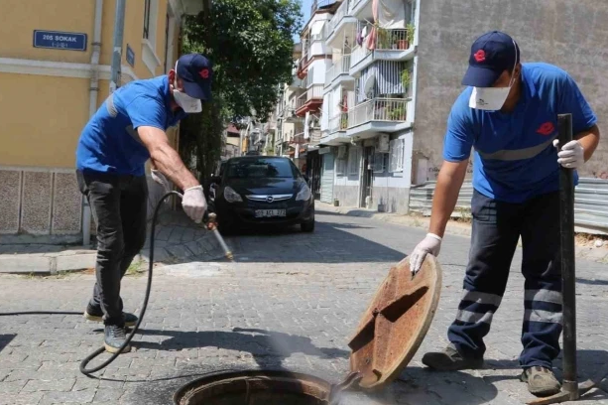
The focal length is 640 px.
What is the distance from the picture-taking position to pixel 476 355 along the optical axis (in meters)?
3.79

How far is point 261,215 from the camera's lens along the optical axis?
12046 mm

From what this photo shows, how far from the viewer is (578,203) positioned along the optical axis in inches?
552

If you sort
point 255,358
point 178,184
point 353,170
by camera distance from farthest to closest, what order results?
point 353,170, point 255,358, point 178,184

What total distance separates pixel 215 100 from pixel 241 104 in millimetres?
8247

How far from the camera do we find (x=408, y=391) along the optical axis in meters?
3.38

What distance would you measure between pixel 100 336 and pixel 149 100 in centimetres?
178

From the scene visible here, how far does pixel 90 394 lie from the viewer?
128 inches

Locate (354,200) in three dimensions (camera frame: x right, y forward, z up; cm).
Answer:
(287, 3613, 14)

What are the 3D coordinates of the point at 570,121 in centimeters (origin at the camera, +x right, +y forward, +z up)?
(132, 318, 40)

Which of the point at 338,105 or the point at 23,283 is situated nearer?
the point at 23,283

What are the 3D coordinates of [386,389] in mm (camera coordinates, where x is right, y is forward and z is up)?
(438, 3382, -995)

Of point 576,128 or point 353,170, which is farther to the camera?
point 353,170

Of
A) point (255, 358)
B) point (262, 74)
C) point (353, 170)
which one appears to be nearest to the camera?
point (255, 358)

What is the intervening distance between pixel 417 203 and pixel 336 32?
744 inches

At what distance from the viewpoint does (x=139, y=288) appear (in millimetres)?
6590

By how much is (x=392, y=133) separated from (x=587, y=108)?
26341 millimetres

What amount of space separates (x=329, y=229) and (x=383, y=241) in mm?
2378

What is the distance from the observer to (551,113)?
11.1 ft

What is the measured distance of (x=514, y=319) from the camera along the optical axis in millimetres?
5417

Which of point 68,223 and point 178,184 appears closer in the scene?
point 178,184

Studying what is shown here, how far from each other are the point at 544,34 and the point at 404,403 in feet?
89.6

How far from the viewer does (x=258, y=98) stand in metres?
25.8
